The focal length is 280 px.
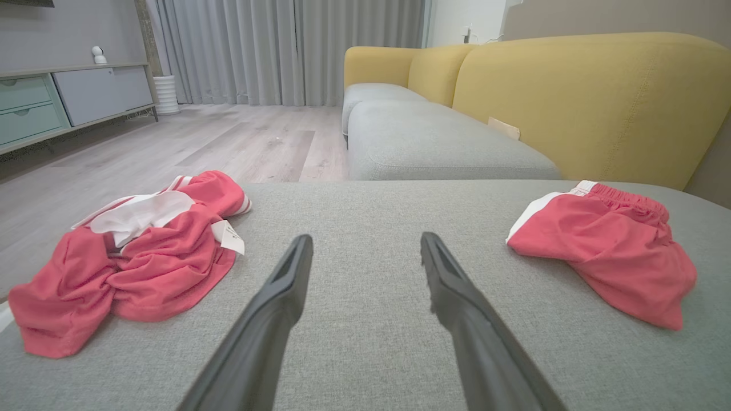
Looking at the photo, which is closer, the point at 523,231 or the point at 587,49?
the point at 523,231

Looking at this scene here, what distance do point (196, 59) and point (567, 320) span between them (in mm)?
4313

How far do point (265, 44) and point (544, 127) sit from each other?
3.493m

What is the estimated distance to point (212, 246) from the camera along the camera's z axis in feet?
0.909

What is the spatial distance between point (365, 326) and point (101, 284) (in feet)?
0.746

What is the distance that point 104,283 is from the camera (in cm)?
23.3

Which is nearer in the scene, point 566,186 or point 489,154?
point 566,186

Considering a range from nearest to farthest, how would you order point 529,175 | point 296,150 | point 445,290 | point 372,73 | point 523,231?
1. point 445,290
2. point 523,231
3. point 529,175
4. point 296,150
5. point 372,73

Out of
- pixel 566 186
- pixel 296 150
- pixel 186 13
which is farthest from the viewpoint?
pixel 186 13

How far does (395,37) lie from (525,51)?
289.2 cm

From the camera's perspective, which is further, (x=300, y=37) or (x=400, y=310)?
(x=300, y=37)

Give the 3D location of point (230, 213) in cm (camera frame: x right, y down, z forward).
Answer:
(-17.4, -0.5, 35.8)

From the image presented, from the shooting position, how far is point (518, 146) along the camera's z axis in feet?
2.783

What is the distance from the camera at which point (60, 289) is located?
211 mm

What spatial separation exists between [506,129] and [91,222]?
4.030 feet

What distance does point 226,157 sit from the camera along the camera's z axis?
1734 millimetres

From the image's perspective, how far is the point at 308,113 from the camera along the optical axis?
318.1cm

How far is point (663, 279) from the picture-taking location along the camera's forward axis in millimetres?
231

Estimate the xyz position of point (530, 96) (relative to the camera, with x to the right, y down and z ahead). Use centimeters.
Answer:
(58.1, -43.0, 96.8)

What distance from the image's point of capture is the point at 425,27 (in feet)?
10.574

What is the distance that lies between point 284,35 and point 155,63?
4.633 feet

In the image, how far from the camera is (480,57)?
1360mm

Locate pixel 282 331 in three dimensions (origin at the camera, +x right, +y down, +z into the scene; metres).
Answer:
(-0.022, 0.030, 0.074)
